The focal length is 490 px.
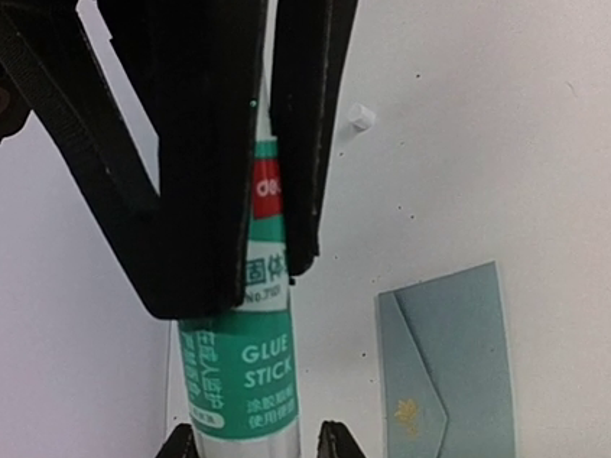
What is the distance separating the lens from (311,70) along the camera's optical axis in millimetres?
78

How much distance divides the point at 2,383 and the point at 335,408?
0.398 metres

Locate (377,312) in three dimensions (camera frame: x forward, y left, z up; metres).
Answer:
(0.419, -0.063, -0.072)

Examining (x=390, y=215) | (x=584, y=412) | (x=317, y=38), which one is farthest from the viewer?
(x=390, y=215)

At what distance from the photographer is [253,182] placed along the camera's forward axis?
0.071m

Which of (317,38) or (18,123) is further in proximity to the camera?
(18,123)

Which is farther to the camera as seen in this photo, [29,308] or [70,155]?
[29,308]

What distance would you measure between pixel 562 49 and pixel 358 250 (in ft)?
0.821

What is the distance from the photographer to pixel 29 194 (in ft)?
1.925

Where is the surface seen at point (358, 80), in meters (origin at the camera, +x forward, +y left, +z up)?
(0.502, -0.058, 0.156)

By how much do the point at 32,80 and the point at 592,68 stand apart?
37.5cm

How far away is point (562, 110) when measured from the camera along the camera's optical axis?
0.331m

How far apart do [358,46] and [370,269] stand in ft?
0.807

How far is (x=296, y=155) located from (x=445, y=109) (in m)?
0.368

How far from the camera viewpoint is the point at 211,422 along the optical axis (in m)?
0.074

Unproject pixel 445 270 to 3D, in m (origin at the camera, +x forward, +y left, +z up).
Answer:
(0.381, -0.112, -0.034)

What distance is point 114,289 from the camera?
2.112 ft

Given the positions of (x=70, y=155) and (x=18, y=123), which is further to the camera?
(x=18, y=123)

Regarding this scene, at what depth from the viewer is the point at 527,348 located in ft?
1.036

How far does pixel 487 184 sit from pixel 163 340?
50.0 centimetres

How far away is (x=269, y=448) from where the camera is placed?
0.247 feet

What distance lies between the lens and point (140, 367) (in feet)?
2.094

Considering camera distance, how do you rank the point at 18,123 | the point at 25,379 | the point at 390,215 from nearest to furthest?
the point at 18,123 < the point at 390,215 < the point at 25,379
